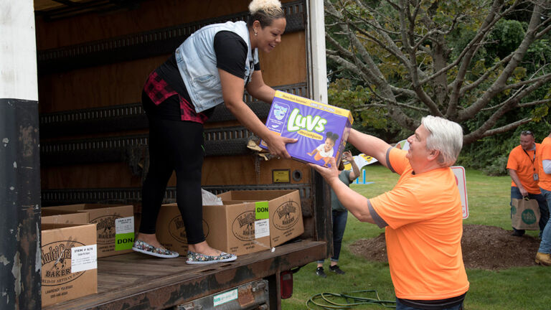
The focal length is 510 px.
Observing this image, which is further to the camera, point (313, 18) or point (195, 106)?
point (313, 18)

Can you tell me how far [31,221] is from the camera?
170cm

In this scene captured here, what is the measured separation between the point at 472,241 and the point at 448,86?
234cm

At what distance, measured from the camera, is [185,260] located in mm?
2824

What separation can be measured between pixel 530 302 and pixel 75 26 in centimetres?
518

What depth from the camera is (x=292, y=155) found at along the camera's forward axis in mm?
2660

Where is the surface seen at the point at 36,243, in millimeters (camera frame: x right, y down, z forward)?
(-797, 295, 1704)

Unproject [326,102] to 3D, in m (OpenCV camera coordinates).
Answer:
(0.32, -0.32, 3.19)

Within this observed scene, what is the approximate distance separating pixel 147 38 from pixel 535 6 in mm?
4891

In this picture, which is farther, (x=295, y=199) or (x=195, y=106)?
(x=295, y=199)

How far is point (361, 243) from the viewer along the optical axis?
8555 millimetres

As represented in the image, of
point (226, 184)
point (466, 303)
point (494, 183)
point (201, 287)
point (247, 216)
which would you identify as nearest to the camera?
point (201, 287)

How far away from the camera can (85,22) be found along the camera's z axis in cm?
428

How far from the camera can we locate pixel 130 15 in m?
4.02

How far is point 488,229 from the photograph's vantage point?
26.8 ft

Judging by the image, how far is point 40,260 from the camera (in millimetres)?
1718

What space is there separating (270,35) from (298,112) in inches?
16.9

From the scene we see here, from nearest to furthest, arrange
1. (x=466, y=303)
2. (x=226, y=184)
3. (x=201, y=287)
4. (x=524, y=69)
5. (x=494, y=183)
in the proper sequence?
1. (x=201, y=287)
2. (x=226, y=184)
3. (x=466, y=303)
4. (x=524, y=69)
5. (x=494, y=183)

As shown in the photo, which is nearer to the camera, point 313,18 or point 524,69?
point 313,18

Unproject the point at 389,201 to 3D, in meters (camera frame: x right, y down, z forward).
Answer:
(0.54, 0.22, 2.42)

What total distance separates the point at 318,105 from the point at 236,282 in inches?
39.7

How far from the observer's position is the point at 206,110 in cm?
276

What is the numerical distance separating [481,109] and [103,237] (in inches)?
220
